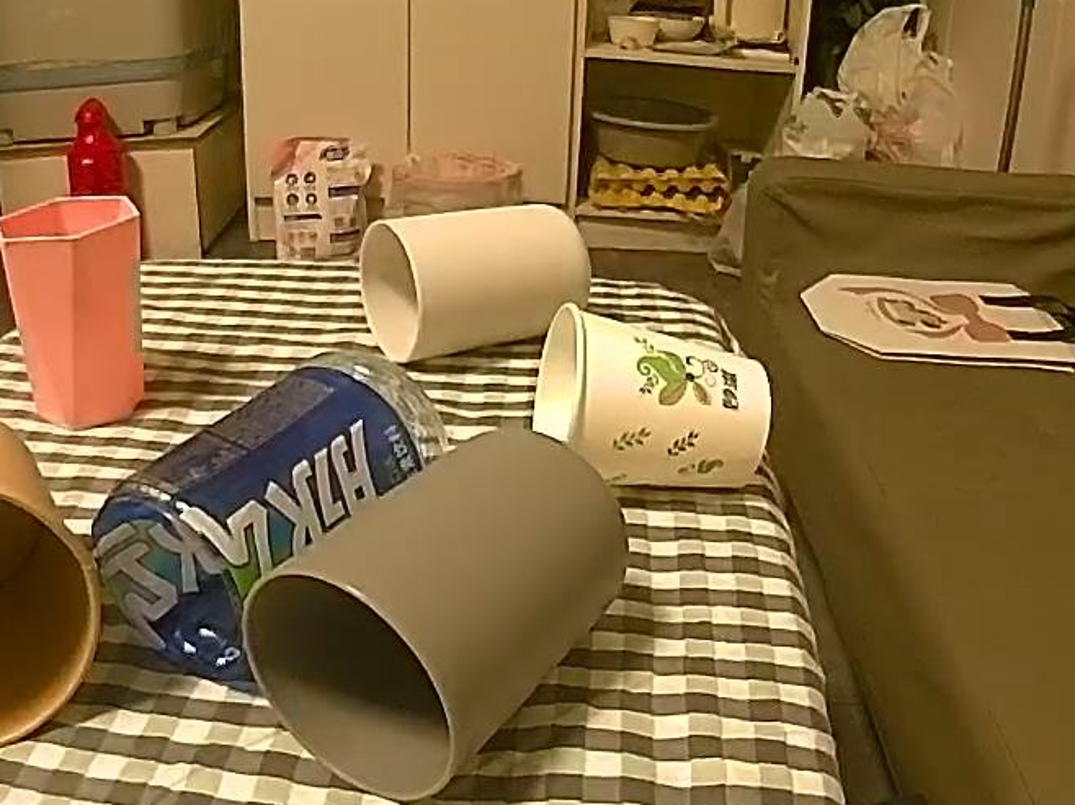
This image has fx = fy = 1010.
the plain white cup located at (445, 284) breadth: 67 mm.
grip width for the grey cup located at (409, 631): 65 mm.
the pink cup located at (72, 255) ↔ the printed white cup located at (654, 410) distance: 242 mm.
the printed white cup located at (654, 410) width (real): 57 mm.
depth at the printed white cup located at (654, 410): 361 mm.
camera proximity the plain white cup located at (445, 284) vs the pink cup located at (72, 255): The pink cup.
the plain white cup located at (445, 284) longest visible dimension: 118 mm.
